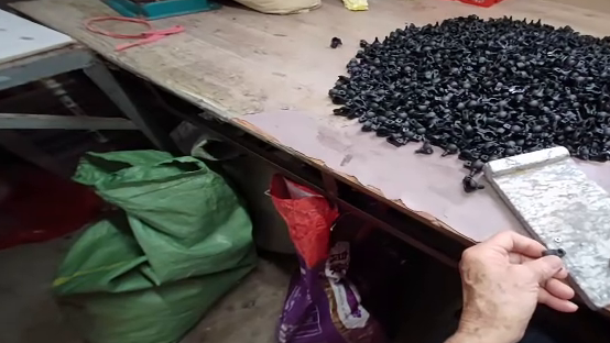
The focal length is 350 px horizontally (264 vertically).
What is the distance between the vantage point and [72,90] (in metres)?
1.422

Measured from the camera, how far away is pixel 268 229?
3.220 ft

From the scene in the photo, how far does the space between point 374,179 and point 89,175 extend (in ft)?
2.667

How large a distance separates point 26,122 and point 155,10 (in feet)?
1.243

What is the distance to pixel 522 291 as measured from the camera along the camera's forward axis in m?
0.217

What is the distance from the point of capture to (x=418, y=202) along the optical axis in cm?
35.7

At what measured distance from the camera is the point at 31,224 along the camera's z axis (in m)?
1.583

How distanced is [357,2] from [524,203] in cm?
77.2

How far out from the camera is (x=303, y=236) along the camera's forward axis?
0.592 meters

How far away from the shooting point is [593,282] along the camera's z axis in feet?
0.779

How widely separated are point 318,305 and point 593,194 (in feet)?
2.240

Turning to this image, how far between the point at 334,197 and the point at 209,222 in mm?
378

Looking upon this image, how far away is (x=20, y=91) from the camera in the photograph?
1416mm

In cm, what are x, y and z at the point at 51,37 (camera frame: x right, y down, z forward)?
(-41.6, -31.5, 78.2)

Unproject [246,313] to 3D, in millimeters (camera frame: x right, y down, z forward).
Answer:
(-138, 509, 1070)

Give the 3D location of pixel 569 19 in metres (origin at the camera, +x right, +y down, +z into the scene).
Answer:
(0.618, -0.493, 0.670)

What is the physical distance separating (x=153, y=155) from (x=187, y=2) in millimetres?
452

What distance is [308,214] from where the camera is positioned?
562 millimetres
